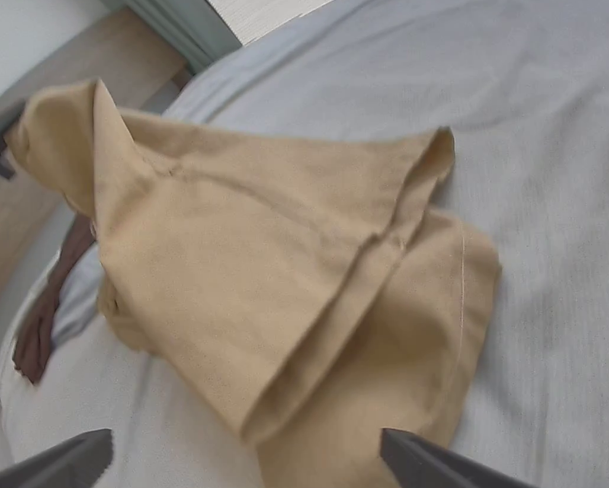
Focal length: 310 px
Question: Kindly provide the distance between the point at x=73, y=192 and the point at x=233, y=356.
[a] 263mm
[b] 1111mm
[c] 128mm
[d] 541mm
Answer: [a] 263mm

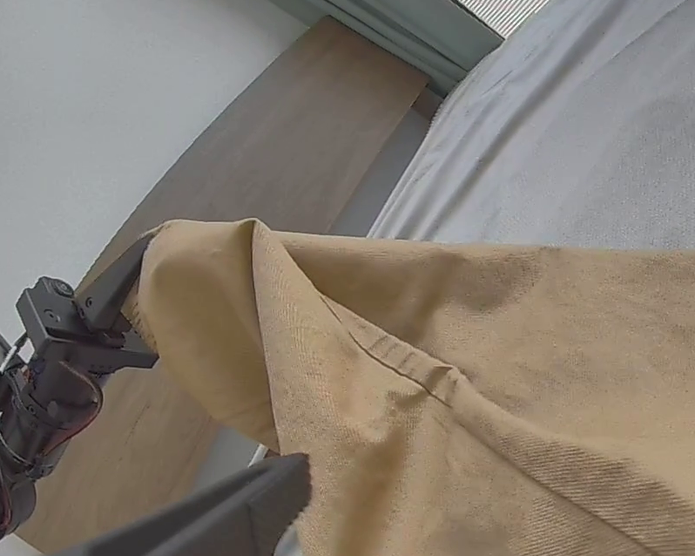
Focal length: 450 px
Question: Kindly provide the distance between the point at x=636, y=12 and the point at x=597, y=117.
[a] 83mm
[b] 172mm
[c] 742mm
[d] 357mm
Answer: [b] 172mm

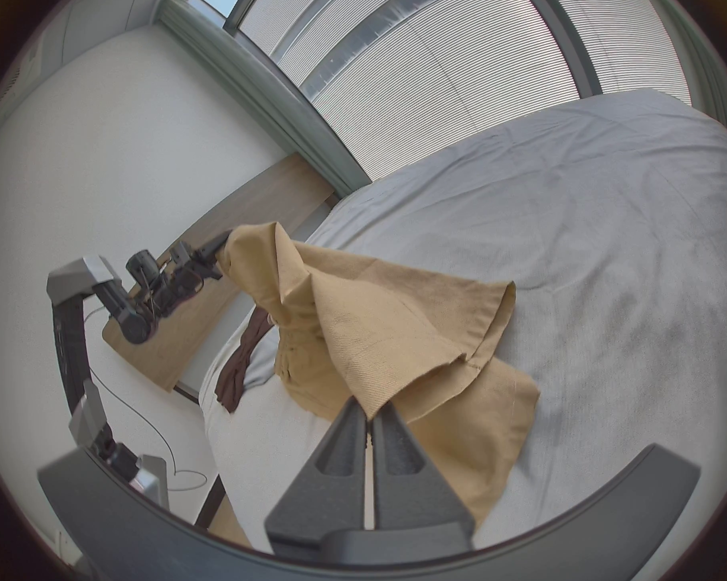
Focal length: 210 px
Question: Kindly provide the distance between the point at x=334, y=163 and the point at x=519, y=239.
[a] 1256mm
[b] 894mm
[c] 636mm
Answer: [a] 1256mm

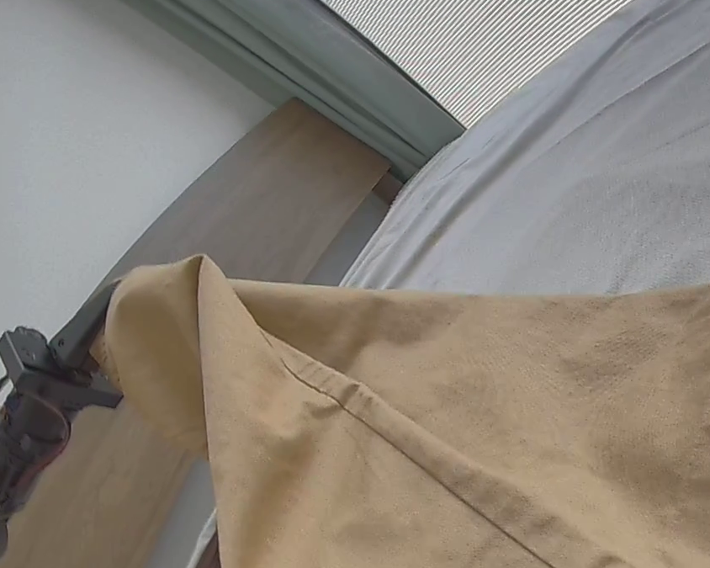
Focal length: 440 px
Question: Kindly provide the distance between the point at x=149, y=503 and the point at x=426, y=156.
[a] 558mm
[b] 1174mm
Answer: [b] 1174mm

